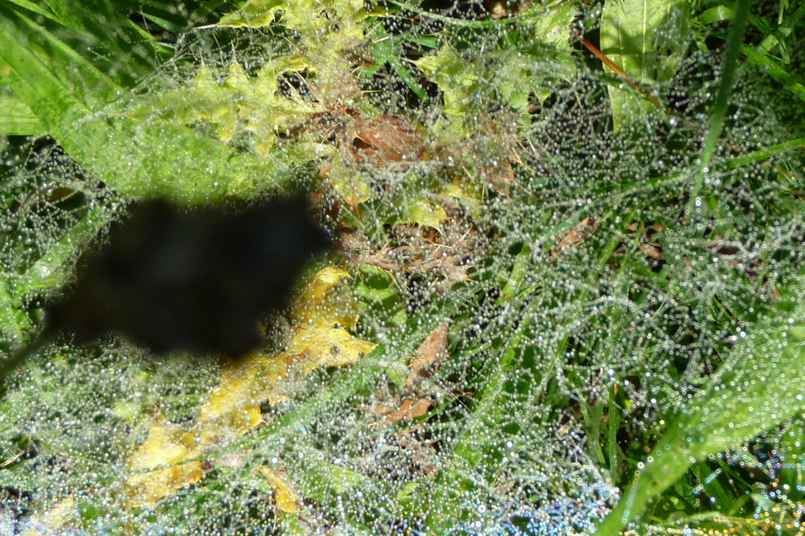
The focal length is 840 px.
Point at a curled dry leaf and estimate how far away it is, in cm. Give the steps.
Position in the image: (252, 395)
Endpoints: (129, 504), (353, 299)
Span in pixels = sqrt((353 - 129)^2 + (504 - 299)^2) = 304 px
Real span: about 5.8 cm
Distance from the camera = focal length * real span / span in pixels = 840 * 5.8 / 304 = 16.0 cm
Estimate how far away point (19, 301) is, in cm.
16.6
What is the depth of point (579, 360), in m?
0.16
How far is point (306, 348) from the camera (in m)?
0.16
